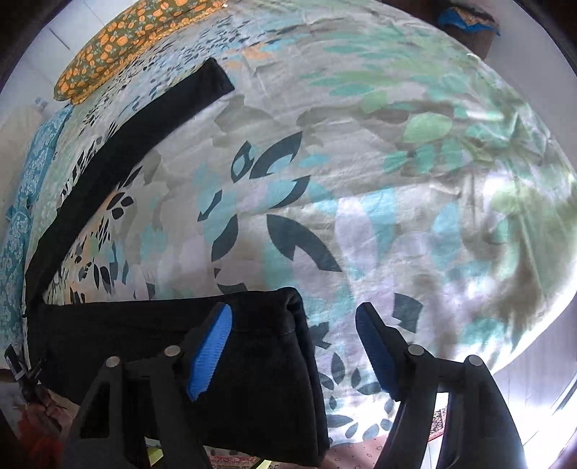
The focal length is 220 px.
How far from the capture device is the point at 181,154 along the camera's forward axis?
0.689 ft

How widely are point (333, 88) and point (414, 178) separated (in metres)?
0.132

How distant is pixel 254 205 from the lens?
169mm

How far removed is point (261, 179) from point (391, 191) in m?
0.102

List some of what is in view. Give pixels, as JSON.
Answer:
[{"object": "teal patterned cloth", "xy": [25, 201]}, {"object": "orange-flowered olive pillow", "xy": [122, 39]}]

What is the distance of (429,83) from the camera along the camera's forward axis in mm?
162

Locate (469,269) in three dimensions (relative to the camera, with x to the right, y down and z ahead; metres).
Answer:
(0.123, 0.015, 0.117)

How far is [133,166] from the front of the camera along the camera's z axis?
237 millimetres

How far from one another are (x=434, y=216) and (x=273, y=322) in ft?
0.432

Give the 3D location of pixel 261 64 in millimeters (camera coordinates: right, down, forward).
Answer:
(-43, -255, 228)

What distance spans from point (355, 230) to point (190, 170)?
0.168 meters

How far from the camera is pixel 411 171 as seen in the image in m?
0.145

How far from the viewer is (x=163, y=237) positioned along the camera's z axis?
183 millimetres

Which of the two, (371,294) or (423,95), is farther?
(423,95)

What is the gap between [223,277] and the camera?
0.524 ft

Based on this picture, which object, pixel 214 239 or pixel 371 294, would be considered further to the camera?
pixel 214 239

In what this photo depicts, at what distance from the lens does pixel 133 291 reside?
0.177m

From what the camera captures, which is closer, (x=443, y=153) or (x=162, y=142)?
(x=443, y=153)
